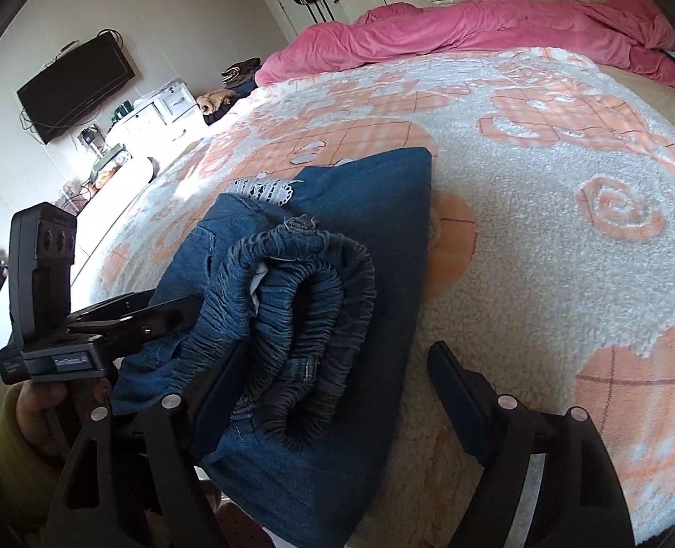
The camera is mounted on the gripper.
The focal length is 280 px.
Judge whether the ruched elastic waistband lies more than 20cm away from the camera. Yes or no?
No.
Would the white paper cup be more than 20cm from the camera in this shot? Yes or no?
I'd need a view that shows the white paper cup, and this one doesn't.
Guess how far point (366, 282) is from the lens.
Approx. 10.7cm.
